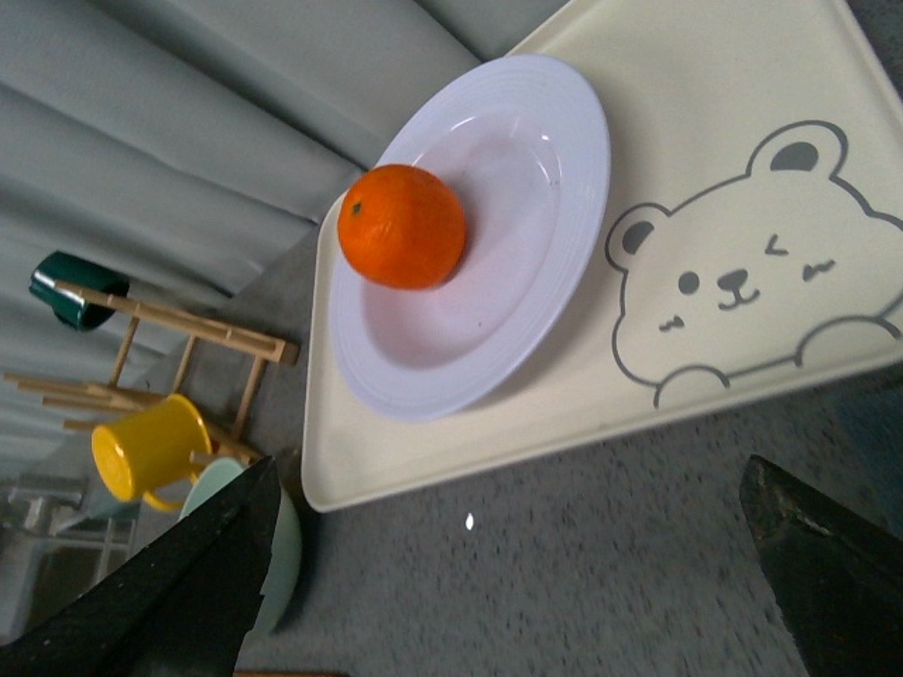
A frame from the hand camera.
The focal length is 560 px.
Q: Would a small pan to the right move the yellow mug closer to the edge of the picture?
A: Yes
Q: Suppose the arm on whichever side of the frame is closer handles the yellow mug. Is that the left-side arm?
A: Yes
Q: With scissors working up from the picture's bottom, which of the yellow mug or the orange at pixel (401, 226) do they reach first?
A: The yellow mug
Q: Where should a robot be, right or left of the beige bear tray at pixel (734, 169), to push it away from the side edge of the picture it's nearest?
A: Right
Q: If the arm drove the camera straight at either of the orange at pixel (401, 226) or the yellow mug at the same speed, which would leave more time to stop before impact?
A: The yellow mug
Q: Suppose the orange at pixel (401, 226) were placed in the yellow mug's spot. Would it appear smaller in the camera image than it does now?
A: Yes
